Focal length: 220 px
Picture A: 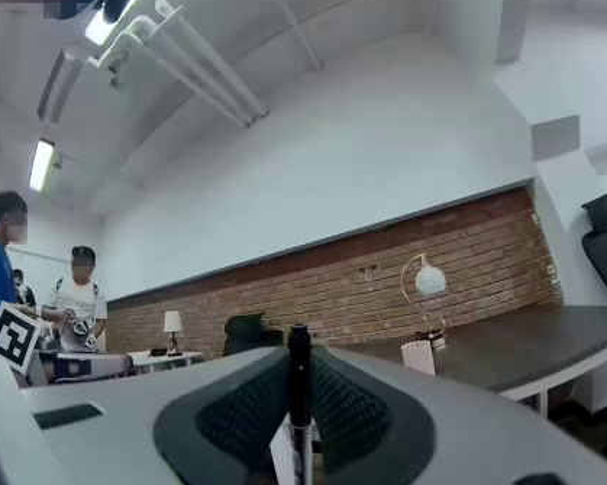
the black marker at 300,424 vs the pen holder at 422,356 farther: the pen holder
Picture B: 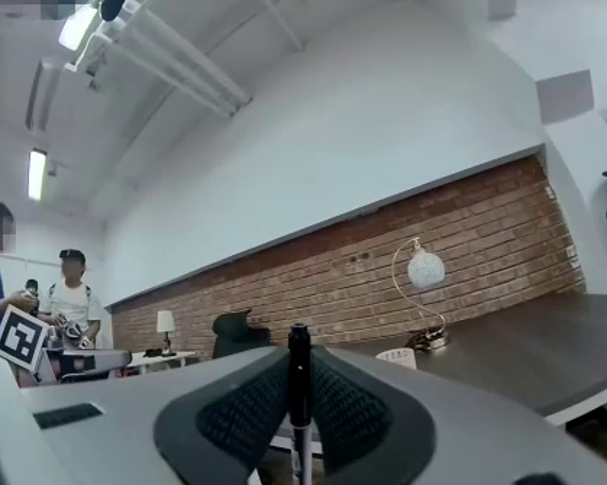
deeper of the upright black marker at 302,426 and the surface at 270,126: the surface at 270,126
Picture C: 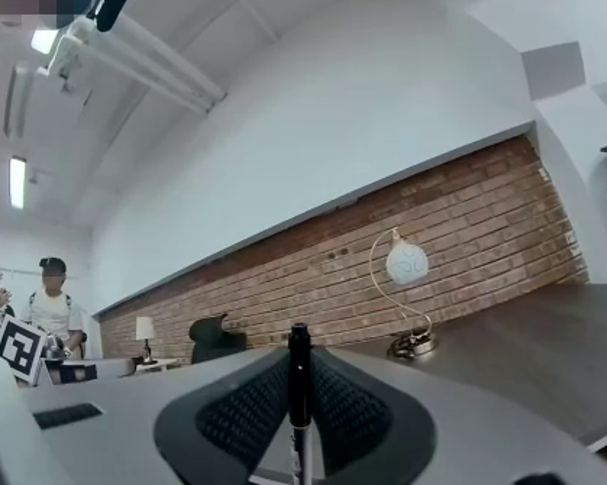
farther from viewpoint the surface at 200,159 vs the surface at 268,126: the surface at 200,159
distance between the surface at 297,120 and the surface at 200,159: 0.917 metres
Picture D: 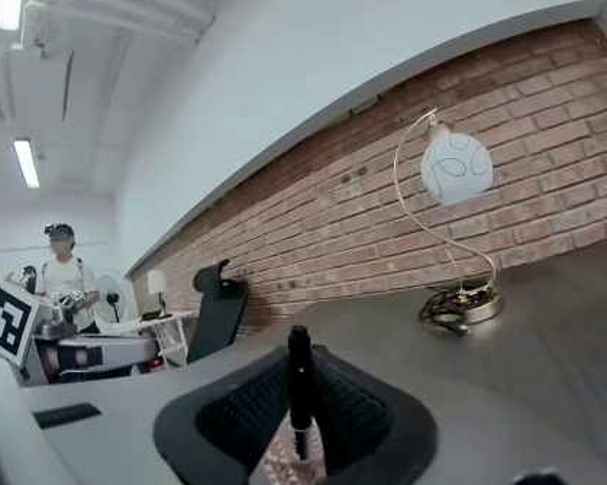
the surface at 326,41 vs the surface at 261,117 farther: the surface at 261,117
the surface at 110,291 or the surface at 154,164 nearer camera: the surface at 154,164
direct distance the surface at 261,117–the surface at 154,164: 1.551 metres
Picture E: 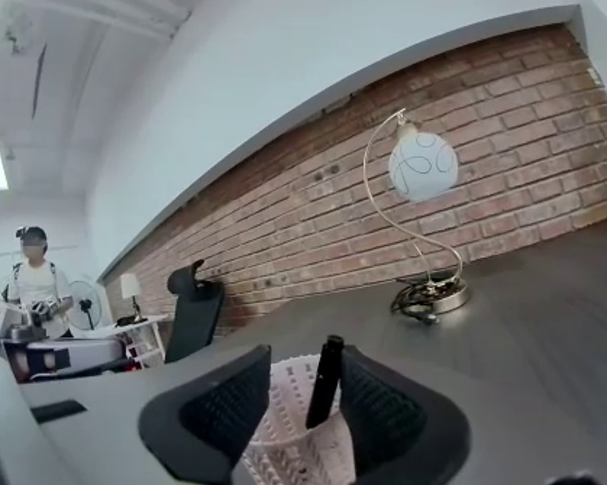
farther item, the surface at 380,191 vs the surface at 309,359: the surface at 380,191
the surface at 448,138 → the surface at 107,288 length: 4.571 metres
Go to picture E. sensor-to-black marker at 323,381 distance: 0.099 metres
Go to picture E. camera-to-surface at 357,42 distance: 0.551 metres
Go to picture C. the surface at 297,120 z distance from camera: 1.199 metres
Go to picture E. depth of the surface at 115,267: 2.449 metres
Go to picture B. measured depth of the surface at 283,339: 1.322 metres
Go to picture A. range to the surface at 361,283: 1.315 metres
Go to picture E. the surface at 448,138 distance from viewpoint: 0.574 metres
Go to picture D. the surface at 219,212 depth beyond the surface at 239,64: 0.381 metres
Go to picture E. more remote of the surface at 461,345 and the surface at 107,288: the surface at 107,288
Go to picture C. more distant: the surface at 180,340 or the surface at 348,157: the surface at 180,340
